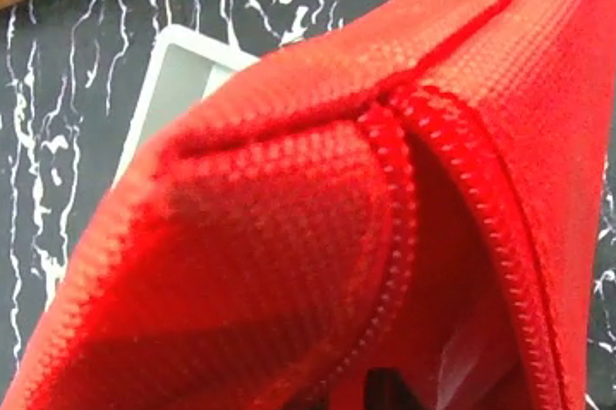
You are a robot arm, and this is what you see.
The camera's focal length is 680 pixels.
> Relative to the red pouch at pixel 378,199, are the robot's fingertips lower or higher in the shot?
Lower
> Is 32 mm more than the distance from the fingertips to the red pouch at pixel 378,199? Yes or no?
No
